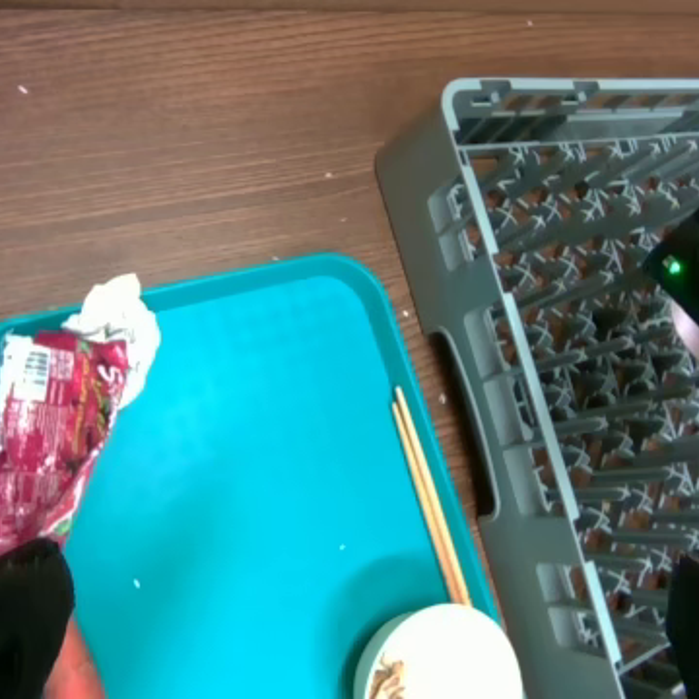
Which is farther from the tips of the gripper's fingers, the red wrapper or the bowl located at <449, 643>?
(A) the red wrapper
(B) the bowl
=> B
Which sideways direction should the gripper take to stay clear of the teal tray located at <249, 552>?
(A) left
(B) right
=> B
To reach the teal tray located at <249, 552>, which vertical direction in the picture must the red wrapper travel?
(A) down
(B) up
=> A
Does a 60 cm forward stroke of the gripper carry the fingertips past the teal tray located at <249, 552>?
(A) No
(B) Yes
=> B
